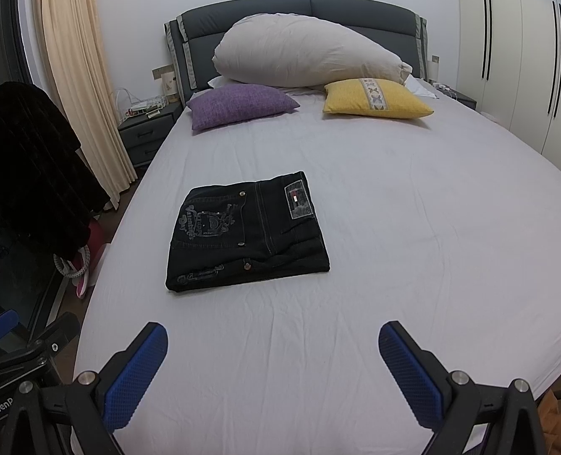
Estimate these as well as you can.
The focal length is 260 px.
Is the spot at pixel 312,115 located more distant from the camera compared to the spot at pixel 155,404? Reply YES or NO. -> YES.
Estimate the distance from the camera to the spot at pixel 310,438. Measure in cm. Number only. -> 20.3
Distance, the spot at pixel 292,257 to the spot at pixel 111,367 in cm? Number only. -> 30.8
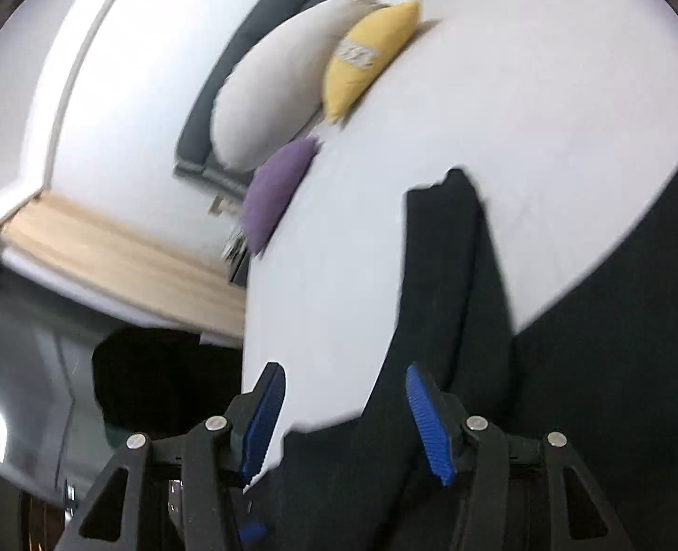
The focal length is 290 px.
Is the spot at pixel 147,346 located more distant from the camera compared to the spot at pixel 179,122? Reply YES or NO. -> NO.
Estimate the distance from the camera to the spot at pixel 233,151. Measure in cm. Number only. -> 116.2
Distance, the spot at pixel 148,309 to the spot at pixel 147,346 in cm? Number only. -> 44.5
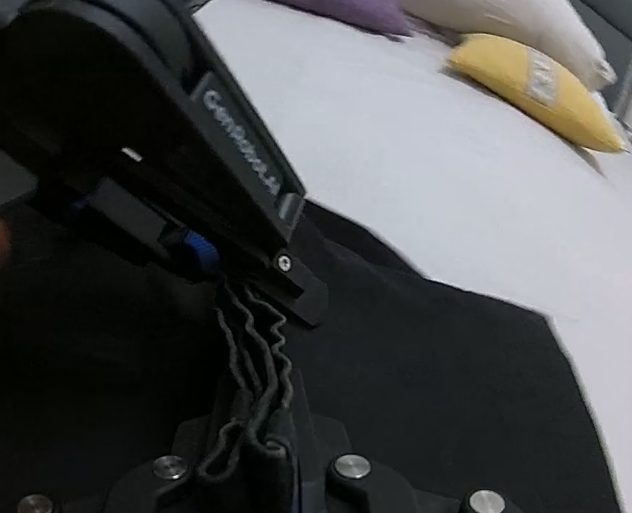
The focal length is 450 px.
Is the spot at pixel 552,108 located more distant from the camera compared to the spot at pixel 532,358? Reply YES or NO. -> YES.
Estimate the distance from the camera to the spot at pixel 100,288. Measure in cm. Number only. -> 19.6
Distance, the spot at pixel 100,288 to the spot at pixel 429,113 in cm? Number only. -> 53.1
